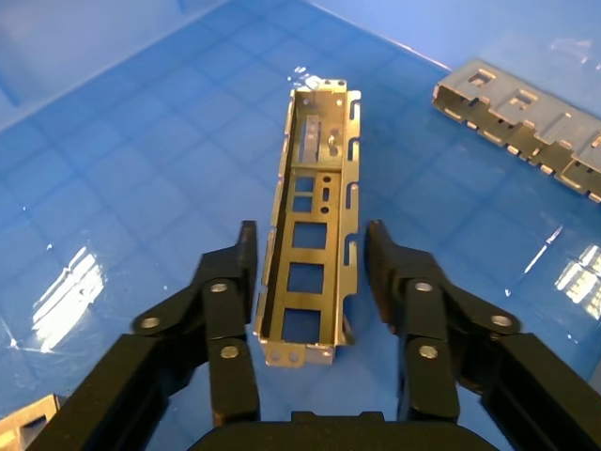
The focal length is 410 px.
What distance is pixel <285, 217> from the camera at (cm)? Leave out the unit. 18.5
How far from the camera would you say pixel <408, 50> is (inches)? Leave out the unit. 10.0
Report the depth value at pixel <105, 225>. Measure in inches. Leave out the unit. 7.9
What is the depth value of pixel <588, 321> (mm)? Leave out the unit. 159
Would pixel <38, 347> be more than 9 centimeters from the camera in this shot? Yes
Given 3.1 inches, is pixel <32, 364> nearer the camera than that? No
